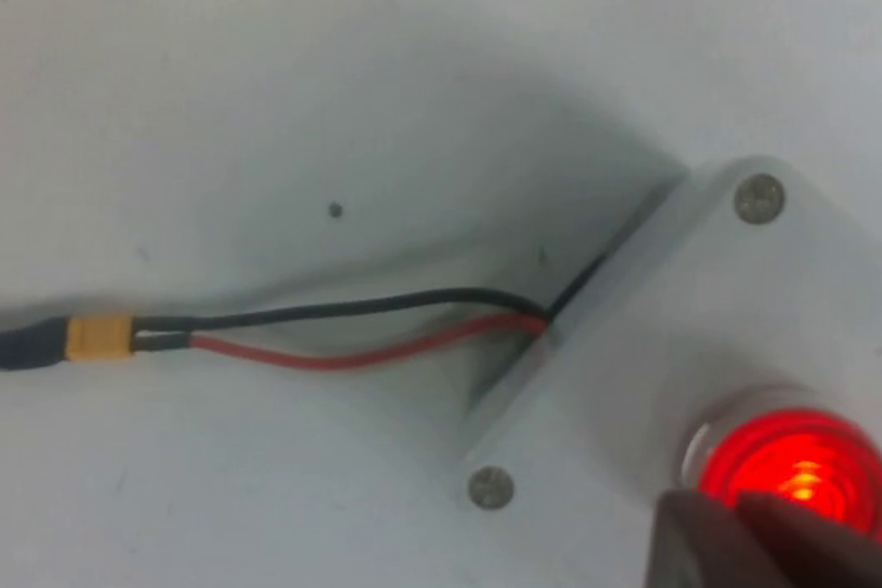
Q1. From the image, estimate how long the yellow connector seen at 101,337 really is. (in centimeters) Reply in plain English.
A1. The longest side of the yellow connector seen at 101,337 is approximately 1.6 centimeters.

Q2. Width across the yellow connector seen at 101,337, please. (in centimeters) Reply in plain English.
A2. The real-world width of the yellow connector seen at 101,337 is close to 1.1 centimeters.

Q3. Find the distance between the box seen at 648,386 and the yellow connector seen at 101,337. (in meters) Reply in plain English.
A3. The box seen at 648,386 and the yellow connector seen at 101,337 sit about 0.137 meters from each other.

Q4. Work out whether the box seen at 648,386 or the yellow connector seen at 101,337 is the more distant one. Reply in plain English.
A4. Checking the box seen at 648,386 against the yellow connector seen at 101,337, the farther from the camera turns out to be the yellow connector.

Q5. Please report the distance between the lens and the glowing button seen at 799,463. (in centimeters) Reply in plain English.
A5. Along the camera's viewing axis, the glowing button seen at 799,463 is 14.7 centimeters out.

